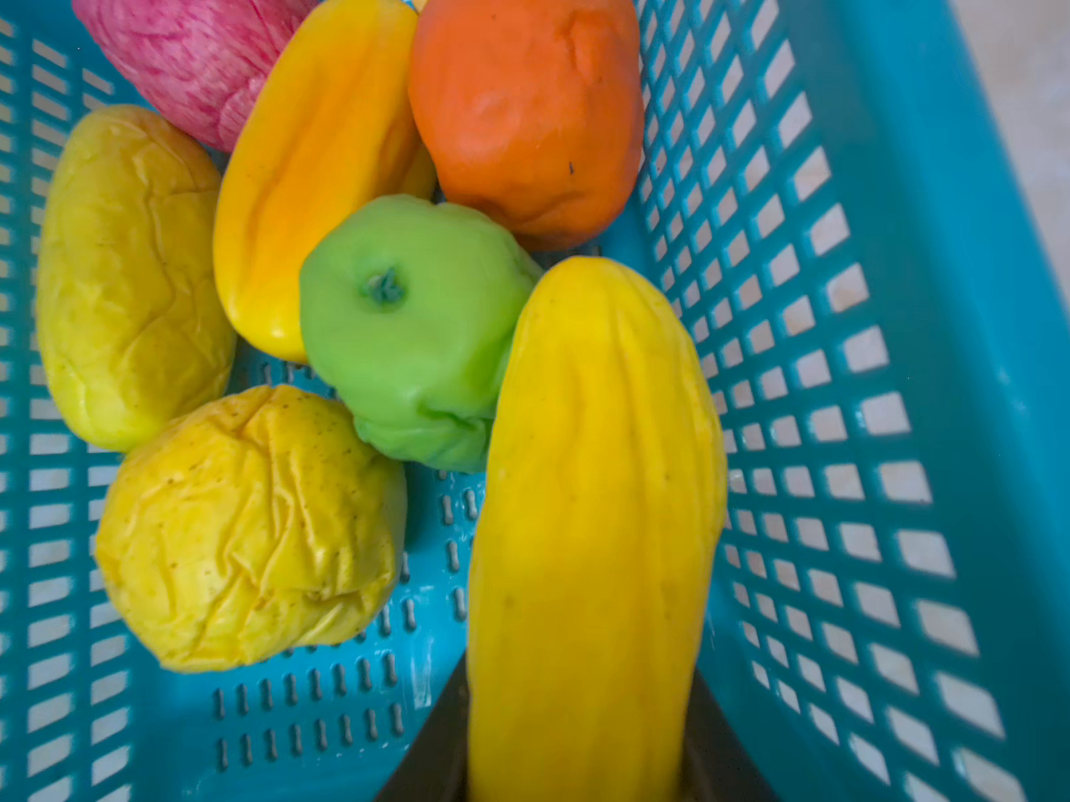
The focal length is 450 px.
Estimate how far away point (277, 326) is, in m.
0.133
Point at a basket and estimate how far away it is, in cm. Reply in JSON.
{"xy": [946, 647], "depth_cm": 7.1}
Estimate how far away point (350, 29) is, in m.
0.149
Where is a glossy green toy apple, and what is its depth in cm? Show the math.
Position in the image: (420, 279)
Edge pixels: (370, 443), (441, 205)
Apparent size = √((441 - 370)² + (443 - 205)²) = 248 px
Actual size ≈ 5.5 cm
Depth = focal length × actual size / apparent size = 450 × 5.5 / 248 = 10.0 cm
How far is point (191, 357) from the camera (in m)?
0.144
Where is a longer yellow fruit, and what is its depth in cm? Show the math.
Position in the image: (602, 516)
Edge pixels: (479, 520), (712, 558)
Apparent size = √((712 - 479)² + (558 - 520)²) = 236 px
Actual size ≈ 3.4 cm
Depth = focal length × actual size / apparent size = 450 × 3.4 / 236 = 6.5 cm
